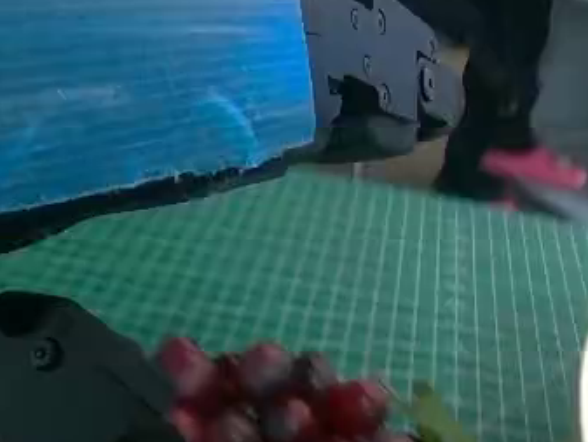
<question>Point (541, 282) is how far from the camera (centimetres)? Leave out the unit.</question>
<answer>35.7</answer>
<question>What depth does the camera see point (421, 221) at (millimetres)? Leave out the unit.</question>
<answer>397</answer>
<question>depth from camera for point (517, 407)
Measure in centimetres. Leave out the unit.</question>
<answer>27.2</answer>
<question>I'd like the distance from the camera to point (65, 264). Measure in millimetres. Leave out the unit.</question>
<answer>321</answer>
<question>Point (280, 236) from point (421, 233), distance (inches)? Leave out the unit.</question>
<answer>3.2</answer>
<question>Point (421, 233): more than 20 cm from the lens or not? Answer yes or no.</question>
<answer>yes</answer>
